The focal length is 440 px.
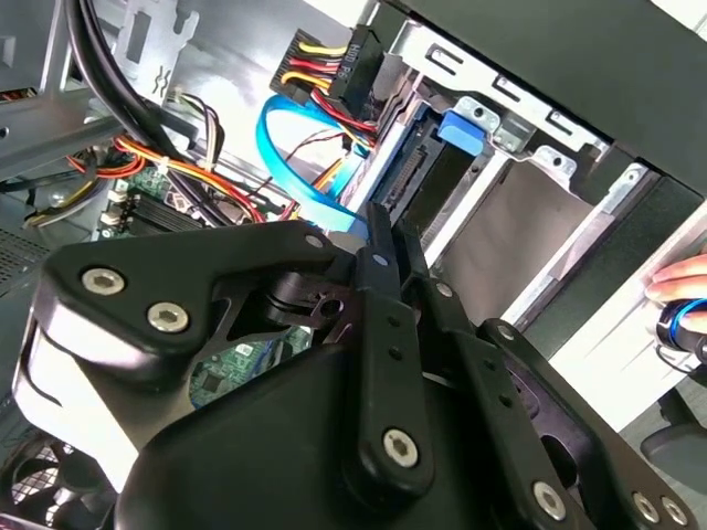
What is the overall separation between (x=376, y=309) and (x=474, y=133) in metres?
0.095

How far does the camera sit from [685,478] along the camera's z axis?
60.8cm

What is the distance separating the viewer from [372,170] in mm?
181

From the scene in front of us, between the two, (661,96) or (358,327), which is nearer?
(358,327)

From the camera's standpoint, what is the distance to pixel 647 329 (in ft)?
1.260

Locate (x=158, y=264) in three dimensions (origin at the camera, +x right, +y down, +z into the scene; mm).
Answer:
(-35, 0, 79)

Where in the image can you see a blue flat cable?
(277, 166)

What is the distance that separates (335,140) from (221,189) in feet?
0.359

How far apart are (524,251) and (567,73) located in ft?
0.390

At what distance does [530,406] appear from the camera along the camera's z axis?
4.15 inches

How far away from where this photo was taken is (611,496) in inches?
3.08

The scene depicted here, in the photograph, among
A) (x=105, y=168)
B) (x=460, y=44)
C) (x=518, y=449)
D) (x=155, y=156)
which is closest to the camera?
(x=518, y=449)

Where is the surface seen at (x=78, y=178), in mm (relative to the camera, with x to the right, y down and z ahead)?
(-206, -63, 325)

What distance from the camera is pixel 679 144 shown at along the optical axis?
0.472 ft

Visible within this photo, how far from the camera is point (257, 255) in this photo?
0.315 feet

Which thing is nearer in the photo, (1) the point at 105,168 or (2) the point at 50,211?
(1) the point at 105,168

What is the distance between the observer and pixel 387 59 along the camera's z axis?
285 millimetres

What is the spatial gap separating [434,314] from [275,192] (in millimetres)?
253
